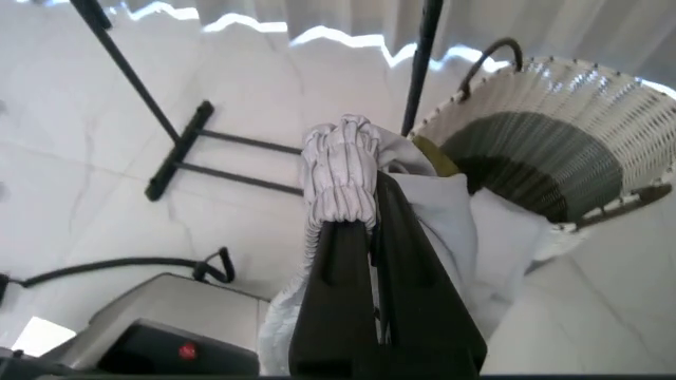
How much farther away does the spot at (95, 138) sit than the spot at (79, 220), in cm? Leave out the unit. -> 15.9
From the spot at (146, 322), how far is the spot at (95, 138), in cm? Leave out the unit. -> 86.0
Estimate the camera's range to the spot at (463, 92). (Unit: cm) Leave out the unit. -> 59.7
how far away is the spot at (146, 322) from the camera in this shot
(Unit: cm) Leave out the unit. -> 62.0
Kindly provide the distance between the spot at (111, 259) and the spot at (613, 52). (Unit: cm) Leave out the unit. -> 167.4
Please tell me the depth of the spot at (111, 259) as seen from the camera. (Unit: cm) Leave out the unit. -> 95.9
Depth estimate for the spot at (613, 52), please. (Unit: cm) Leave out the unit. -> 108.5
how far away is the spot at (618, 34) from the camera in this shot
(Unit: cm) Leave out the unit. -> 103.6
